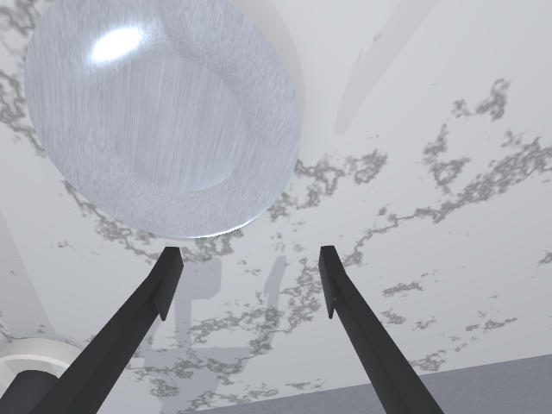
Is it the plate located at 164,111 or the point at 151,241 that's closer to the camera? -> The plate located at 164,111 sits closer.
The point at 435,170 or the point at 359,369: which one is nearer the camera? -> That would be the point at 435,170.
What is the depth value of the point at 293,312? -> 0.283 m.
